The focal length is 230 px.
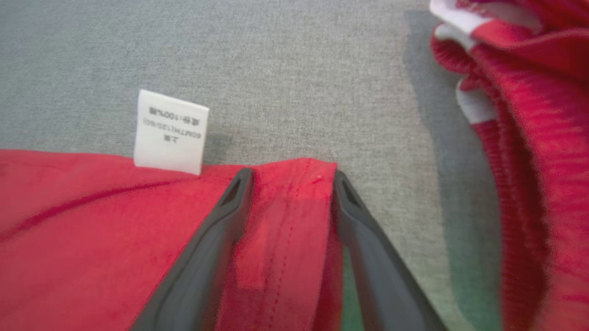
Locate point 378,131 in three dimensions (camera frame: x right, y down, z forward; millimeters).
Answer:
(39, -14, 102)

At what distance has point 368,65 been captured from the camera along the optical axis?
115 mm

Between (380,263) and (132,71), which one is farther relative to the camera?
(132,71)

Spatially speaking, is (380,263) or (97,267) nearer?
(380,263)

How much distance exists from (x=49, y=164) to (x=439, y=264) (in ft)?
0.623

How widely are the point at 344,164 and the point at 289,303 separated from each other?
57mm

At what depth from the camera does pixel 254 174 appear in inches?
3.97

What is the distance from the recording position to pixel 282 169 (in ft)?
0.331

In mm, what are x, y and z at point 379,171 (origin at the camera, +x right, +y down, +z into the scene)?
(37, 3, 96)

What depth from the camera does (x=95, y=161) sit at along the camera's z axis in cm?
11.0

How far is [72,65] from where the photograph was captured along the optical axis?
0.463 ft

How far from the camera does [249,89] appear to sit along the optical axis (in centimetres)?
11.7

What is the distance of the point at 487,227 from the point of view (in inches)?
3.34

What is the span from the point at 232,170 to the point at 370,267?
0.067 meters

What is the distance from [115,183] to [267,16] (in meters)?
0.124

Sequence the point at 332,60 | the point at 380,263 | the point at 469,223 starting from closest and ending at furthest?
the point at 380,263, the point at 469,223, the point at 332,60

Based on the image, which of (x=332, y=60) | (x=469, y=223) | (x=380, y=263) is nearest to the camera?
(x=380, y=263)

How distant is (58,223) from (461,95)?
0.188 m

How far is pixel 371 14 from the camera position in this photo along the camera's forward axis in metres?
0.129

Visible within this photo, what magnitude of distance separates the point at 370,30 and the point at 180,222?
137mm

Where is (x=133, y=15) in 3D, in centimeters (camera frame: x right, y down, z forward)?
(-11.3, -10.4, 15.5)

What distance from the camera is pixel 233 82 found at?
0.120m

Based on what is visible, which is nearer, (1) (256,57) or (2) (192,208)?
(2) (192,208)
